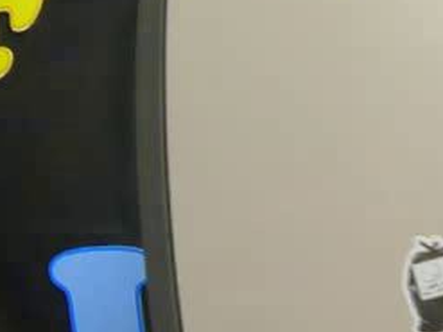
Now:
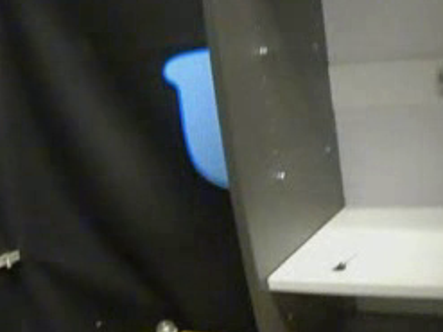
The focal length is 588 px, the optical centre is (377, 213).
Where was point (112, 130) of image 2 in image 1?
out of view
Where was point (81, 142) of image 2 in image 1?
out of view
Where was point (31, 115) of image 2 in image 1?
out of view
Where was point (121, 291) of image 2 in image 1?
out of view
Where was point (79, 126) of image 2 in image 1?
out of view
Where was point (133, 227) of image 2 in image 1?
out of view
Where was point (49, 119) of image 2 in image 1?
out of view
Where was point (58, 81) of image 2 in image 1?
out of view
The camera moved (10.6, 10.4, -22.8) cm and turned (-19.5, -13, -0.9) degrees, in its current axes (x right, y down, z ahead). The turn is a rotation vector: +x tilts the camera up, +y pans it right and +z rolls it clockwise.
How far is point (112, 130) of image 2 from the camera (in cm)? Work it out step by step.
Match in image 1: out of view, so can't triangulate
Depth ≈ 102.5 cm
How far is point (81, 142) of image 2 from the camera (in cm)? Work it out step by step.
Match in image 1: out of view, so can't triangulate
Depth ≈ 101.2 cm
